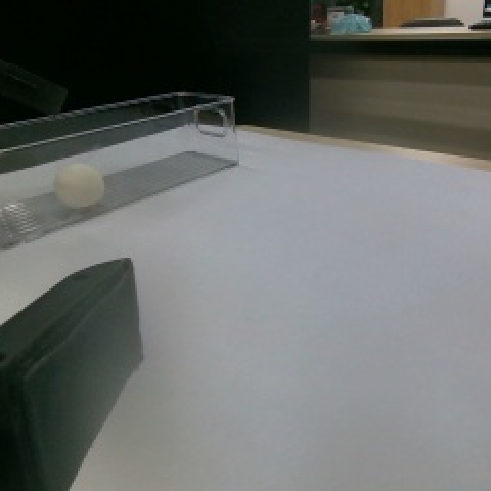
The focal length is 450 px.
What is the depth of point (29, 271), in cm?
31.3
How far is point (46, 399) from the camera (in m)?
0.058
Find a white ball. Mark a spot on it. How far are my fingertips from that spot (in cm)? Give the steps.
Where the fingertips would meet: at (343, 271), depth: about 11.2 cm
White ball: at (78, 185), depth: about 36.6 cm
Ahead = object depth - fingertip depth = 36.6 - 11.2 = 25.4 cm
Right of the fingertips: about -19.8 cm
Down from the fingertips: about -5.6 cm
Distance = sqrt(ahead^2 + right^2 + down^2) = sqrt(25.4^2 + (-19.8)^2 + (-5.6)^2) = 32.7 cm
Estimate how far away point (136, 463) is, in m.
0.171
